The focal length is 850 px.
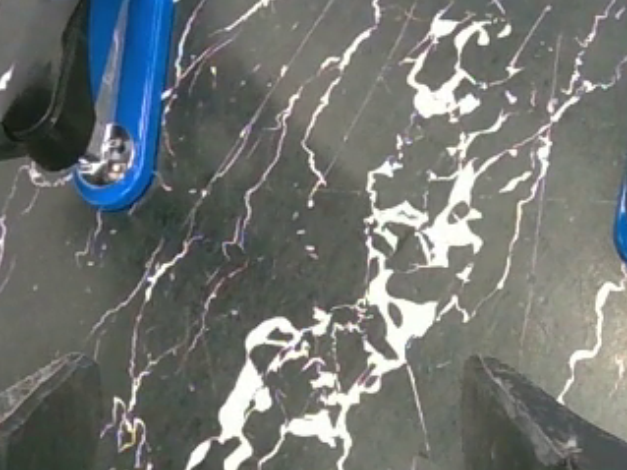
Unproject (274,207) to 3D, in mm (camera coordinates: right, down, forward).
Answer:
(-15, -10, 337)

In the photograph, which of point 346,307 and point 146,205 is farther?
point 146,205

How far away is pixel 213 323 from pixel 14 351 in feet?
0.318

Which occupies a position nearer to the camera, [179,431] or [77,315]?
[179,431]

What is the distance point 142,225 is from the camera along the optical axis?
35.8 centimetres

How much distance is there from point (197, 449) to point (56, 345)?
82 mm

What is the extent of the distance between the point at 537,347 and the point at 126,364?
163mm

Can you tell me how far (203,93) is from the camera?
0.363m

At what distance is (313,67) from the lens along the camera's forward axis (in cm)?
34.6

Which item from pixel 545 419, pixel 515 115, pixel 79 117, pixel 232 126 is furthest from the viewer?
pixel 232 126

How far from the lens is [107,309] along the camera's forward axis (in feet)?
1.162

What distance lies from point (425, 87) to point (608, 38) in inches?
2.64

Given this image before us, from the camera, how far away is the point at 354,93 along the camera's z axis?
336 millimetres

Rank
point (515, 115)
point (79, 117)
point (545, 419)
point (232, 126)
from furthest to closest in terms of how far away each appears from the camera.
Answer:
point (232, 126) > point (79, 117) > point (515, 115) > point (545, 419)

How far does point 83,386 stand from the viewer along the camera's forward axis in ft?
0.474

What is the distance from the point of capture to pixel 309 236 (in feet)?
1.075

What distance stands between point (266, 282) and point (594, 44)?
14.8 centimetres

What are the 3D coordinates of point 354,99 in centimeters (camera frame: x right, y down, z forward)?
(1.6, -5.3, 33.5)

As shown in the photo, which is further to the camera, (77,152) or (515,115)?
(77,152)

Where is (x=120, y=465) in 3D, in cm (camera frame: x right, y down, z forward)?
(-7.6, 9.1, 33.4)

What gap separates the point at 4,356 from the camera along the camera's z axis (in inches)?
14.48

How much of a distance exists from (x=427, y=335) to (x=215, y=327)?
85mm

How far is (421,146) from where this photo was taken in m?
0.320
